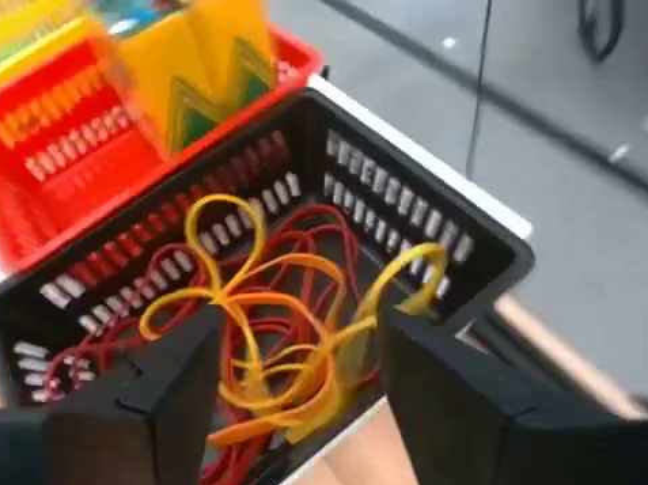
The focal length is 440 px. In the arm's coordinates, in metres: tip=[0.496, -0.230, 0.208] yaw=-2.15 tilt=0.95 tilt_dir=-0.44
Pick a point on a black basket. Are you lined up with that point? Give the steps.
Black basket: at (304, 156)
Going straight down, the gripper lands at: (326, 380)
Offset right in the image: about -0.001 m
Offset up in the image: about 0.097 m
Image right, in the arm's axes = (cos(yaw), sin(yaw)) = (cos(-2.15), sin(-2.15)) = (-0.547, -0.837)
Image up, in the arm's axes = (-sin(yaw), cos(yaw)) = (0.837, -0.547)
Move = offset right * image right + offset up * image up = -0.001 * (-0.547, -0.837) + 0.097 * (0.837, -0.547) = (0.082, -0.052) m
New position = tip + move = (0.496, -0.230) + (0.082, -0.052) = (0.578, -0.282) m
Length of the move = sqrt(0.082^2 + (-0.052)^2) = 0.097 m
Lined up (within 0.02 m)? 0.097 >= 0.02, so no
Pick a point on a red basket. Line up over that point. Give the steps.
Red basket: at (48, 184)
Going straight down, the gripper lands at: (326, 380)
Offset right in the image: about -0.149 m
Offset up in the image: about 0.121 m
Image right, in the arm's axes = (cos(yaw), sin(yaw)) = (cos(-2.15), sin(-2.15)) = (-0.547, -0.837)
Image up, in the arm's axes = (-sin(yaw), cos(yaw)) = (0.837, -0.547)
Move = offset right * image right + offset up * image up = -0.149 * (-0.547, -0.837) + 0.121 * (0.837, -0.547) = (0.183, 0.059) m
New position = tip + move = (0.496, -0.230) + (0.183, 0.059) = (0.679, -0.171) m
Length of the move = sqrt(0.183^2 + 0.059^2) = 0.192 m
Lined up before the move (within 0.02 m)? 0.192 >= 0.02, so no
